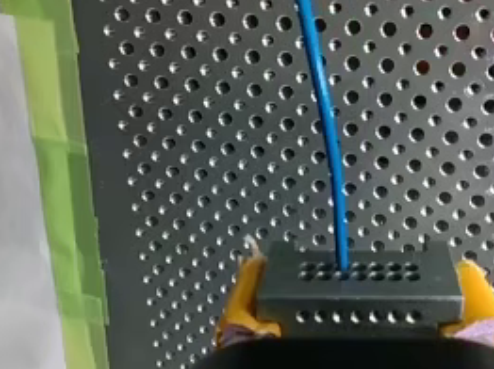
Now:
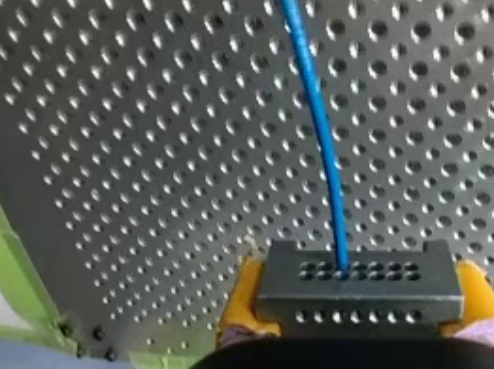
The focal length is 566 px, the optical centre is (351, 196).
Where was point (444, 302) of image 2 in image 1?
moved
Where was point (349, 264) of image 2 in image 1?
on the gripper
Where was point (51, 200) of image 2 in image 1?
[154, 360]
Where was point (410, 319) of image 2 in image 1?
moved
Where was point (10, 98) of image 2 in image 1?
[147, 280]
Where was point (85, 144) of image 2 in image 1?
[197, 318]
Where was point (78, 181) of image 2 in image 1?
[180, 346]
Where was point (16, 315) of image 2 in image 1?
out of view
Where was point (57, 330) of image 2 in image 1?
out of view
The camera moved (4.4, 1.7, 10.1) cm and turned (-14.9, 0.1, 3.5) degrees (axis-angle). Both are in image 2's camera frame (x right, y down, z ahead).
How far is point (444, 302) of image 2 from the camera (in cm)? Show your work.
Same point in image 1: it moved, so can't triangulate
Depth by eye ≈ 11.1 cm
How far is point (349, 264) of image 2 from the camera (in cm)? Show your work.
Same point in image 1: it moves with the camera, so can't triangulate
Depth by eye ≈ 12.2 cm
